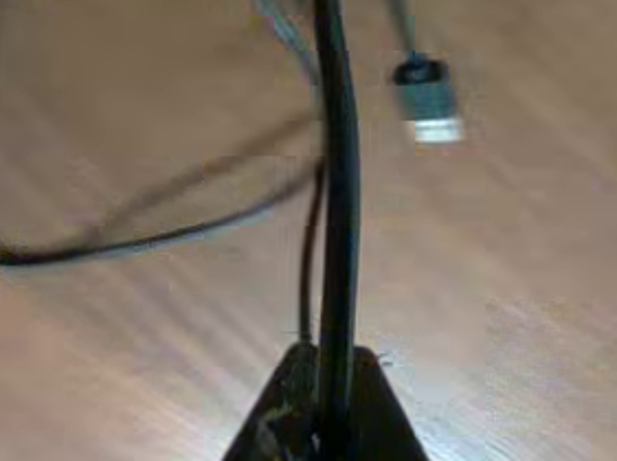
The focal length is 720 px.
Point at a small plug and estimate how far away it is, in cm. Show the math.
Pixel: (427, 102)
Endpoints: (414, 53), (440, 141)
Size in the image = sqrt((440 - 414)**2 + (141 - 53)**2) = 92 px
Physical size ~ 3.1 cm
Distance from the camera = focal length * physical size / size in the image = 720 * 3.1 / 92 = 24.3 cm
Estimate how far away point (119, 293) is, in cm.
22.5
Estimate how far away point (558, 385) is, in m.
0.27
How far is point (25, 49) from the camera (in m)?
0.20
